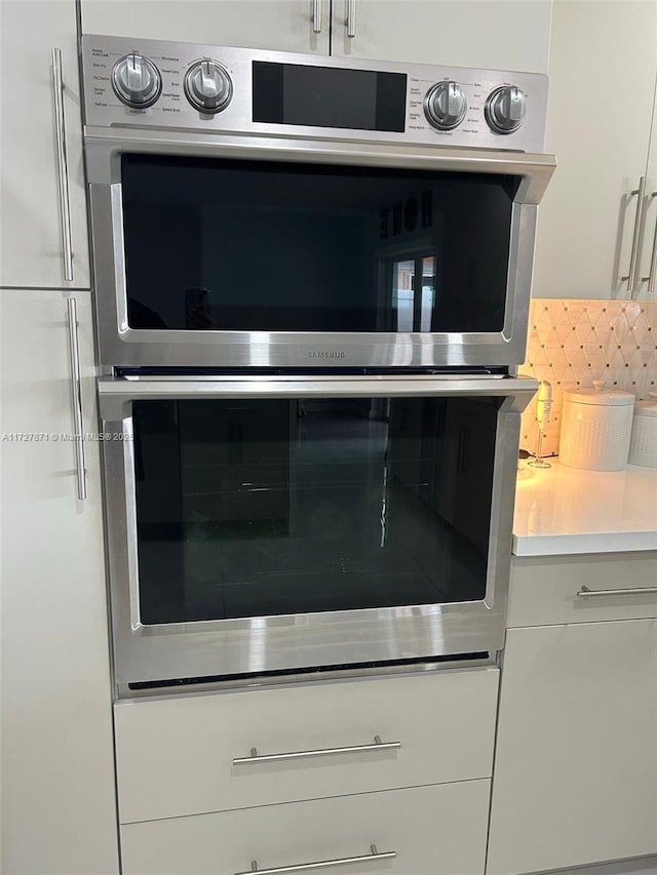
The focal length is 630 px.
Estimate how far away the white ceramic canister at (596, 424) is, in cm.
171.5
